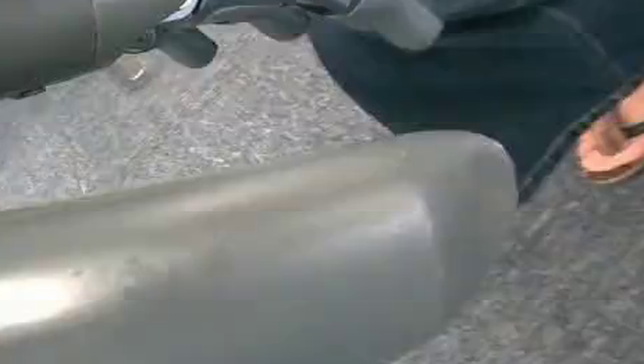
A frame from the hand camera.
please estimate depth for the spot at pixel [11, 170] 105.1 cm
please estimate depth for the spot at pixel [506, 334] 58.2 cm
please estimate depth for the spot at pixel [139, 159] 92.7 cm
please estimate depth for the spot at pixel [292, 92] 86.1 cm
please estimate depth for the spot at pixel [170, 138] 92.1 cm
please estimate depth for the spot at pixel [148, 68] 103.6 cm
